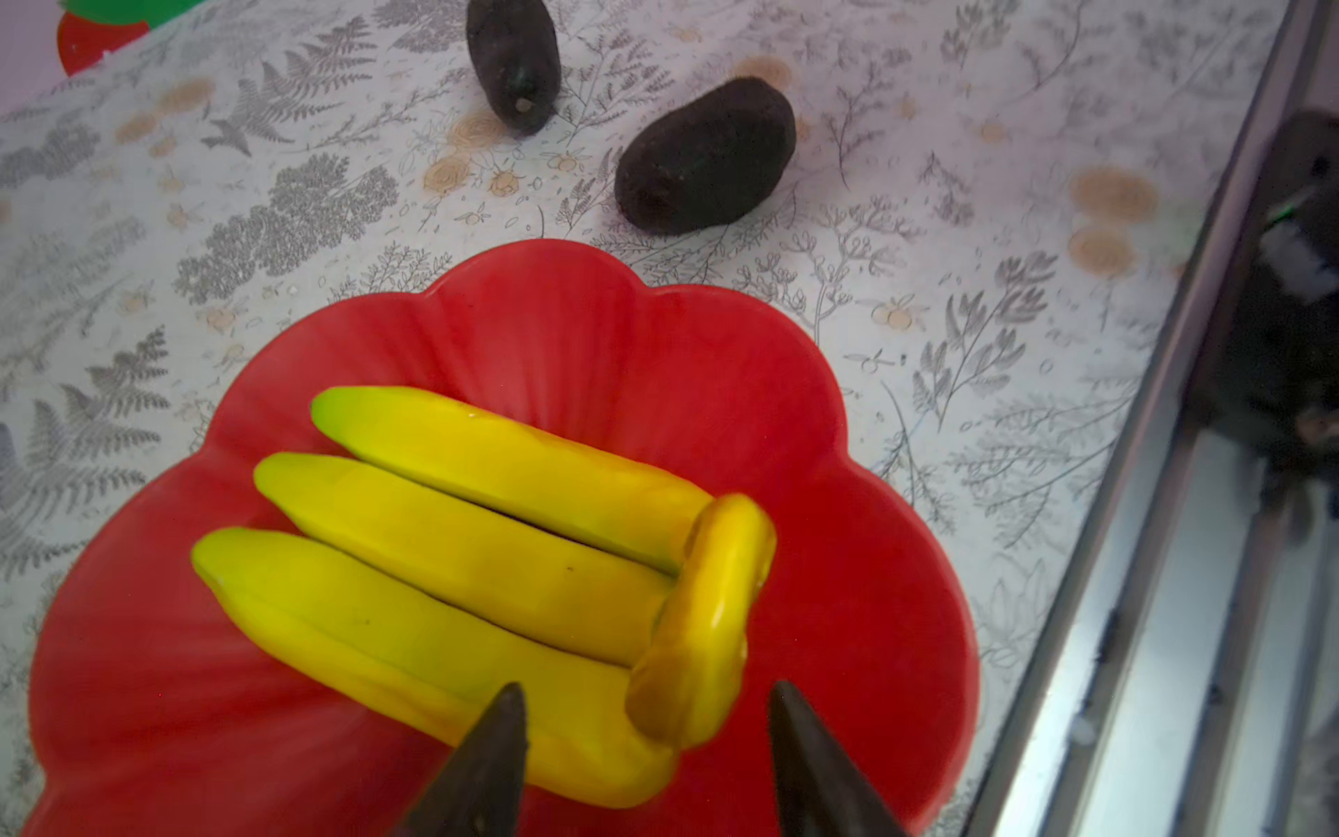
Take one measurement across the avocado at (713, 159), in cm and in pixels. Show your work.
True span ≈ 9.0 cm
Edges: (620, 209), (793, 118)
Apparent span = √((793 - 620)² + (209 - 118)²) = 195 px
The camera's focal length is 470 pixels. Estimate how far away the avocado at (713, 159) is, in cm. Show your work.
Depth = focal length · true span / apparent span = 470 · 9.0 / 195 = 21.7 cm
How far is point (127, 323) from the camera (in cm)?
25.2
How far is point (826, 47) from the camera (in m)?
0.294
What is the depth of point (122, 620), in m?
0.145
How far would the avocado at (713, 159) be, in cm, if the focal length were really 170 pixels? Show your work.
Depth = focal length · true span / apparent span = 170 · 9.0 / 195 = 7.8 cm
